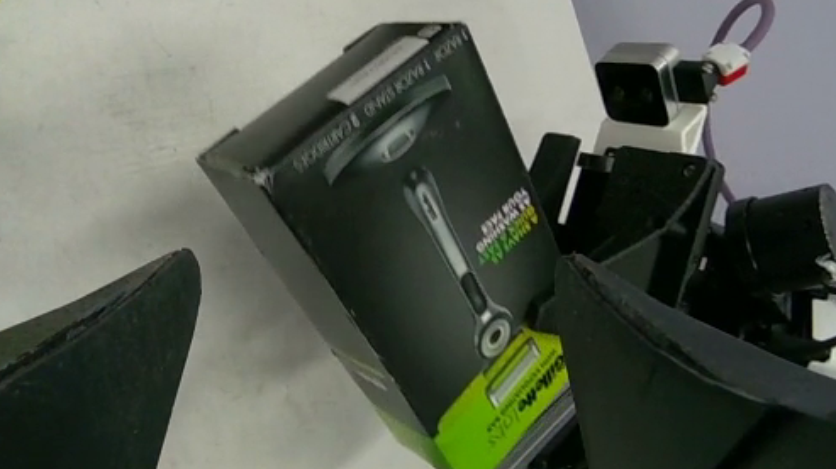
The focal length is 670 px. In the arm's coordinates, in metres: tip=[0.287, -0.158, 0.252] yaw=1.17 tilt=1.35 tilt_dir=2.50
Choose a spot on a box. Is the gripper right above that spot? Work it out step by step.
Box: pixel (380, 188)
Where the gripper would land: (19, 344)
Error right in the image ~ 0.050 m
Error up in the image ~ 0.045 m
Image right, in the arm's axes = (cos(yaw), sin(yaw)) = (cos(1.17), sin(1.17)) = (0.390, 0.921)
Image up, in the arm's axes = (-sin(yaw), cos(yaw)) = (-0.921, 0.390)
Move = error right * image right + error up * image up = 0.050 * (0.390, 0.921) + 0.045 * (-0.921, 0.390) = (-0.022, 0.064) m
Goal = tip + move = (0.287, -0.158) + (-0.022, 0.064) = (0.265, -0.094) m
Length of the move = sqrt((-0.022)**2 + 0.064**2) = 0.068 m
Lined up (within 0.02 m)? 0.068 >= 0.02, so no
